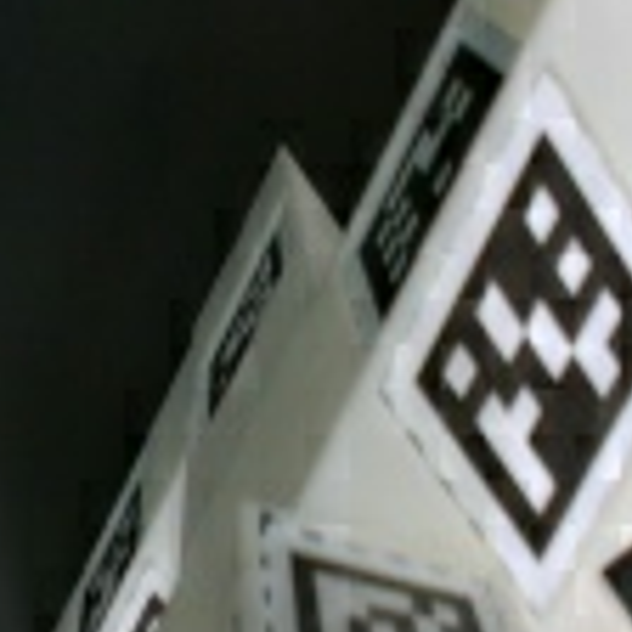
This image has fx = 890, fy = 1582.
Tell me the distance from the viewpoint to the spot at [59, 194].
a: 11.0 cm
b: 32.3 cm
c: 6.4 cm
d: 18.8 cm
d: 18.8 cm
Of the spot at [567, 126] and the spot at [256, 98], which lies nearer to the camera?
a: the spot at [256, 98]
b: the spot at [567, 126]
b: the spot at [567, 126]
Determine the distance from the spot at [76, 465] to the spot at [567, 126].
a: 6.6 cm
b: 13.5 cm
b: 13.5 cm
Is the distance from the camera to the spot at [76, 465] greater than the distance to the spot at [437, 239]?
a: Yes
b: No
a: Yes
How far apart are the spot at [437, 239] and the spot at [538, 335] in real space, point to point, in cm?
1.3 cm
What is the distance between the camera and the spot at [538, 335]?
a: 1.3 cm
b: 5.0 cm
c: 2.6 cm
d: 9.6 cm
d: 9.6 cm
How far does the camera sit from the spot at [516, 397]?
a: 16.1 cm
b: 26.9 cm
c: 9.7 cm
c: 9.7 cm
